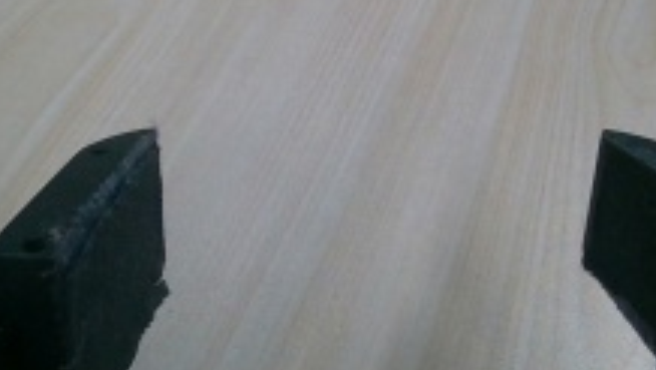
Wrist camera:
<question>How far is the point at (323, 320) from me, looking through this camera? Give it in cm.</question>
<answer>About 15.2cm</answer>
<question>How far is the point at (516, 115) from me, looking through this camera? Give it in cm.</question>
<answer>About 18.1cm</answer>
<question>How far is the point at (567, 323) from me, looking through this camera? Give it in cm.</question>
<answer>About 15.0cm</answer>
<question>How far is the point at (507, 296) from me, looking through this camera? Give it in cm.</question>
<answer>About 15.3cm</answer>
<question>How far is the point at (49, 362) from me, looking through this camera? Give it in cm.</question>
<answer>About 6.9cm</answer>
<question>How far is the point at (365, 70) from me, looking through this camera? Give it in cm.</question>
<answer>About 19.2cm</answer>
